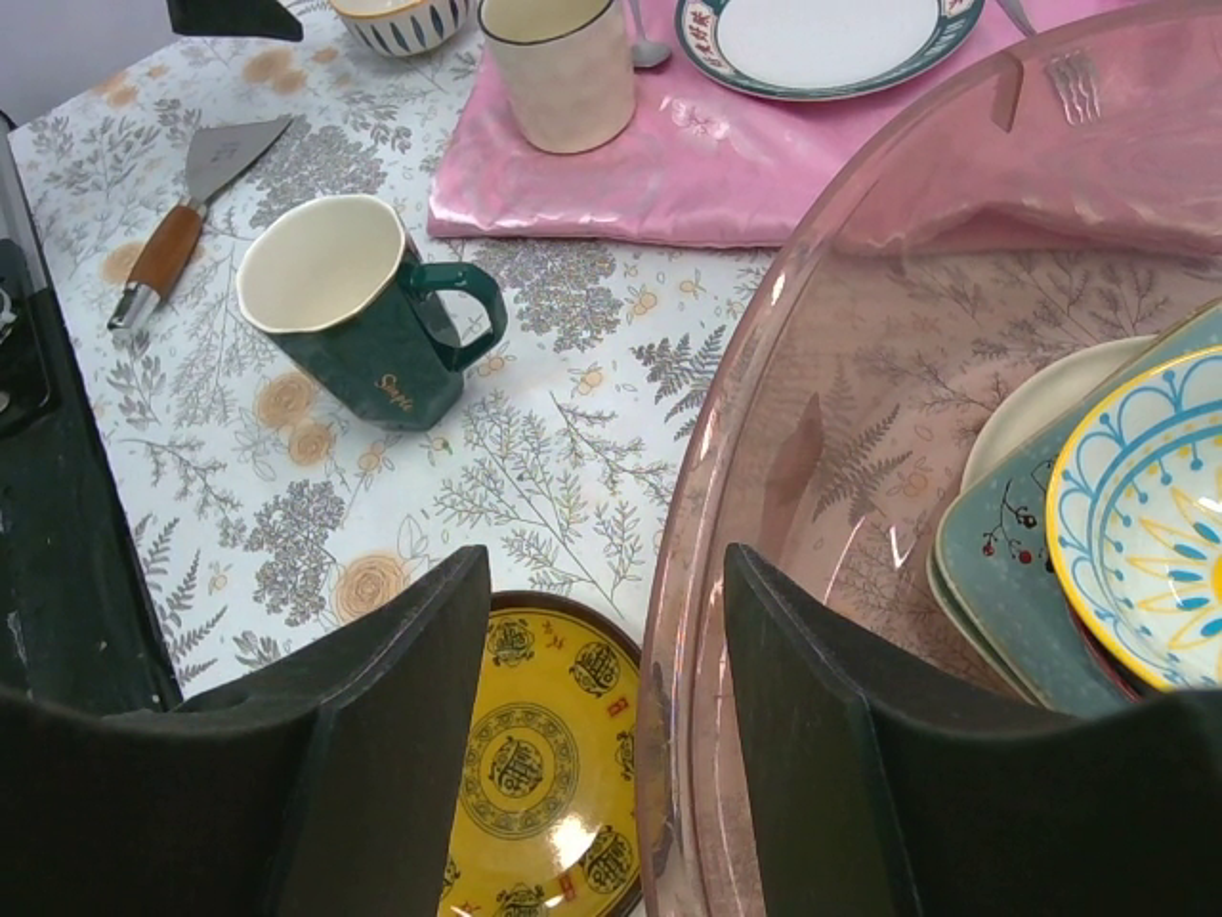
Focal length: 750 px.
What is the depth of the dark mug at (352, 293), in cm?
35.3
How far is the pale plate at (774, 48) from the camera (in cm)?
47.1
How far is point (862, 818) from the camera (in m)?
0.066
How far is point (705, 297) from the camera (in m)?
0.431
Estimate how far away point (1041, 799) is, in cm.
4.4
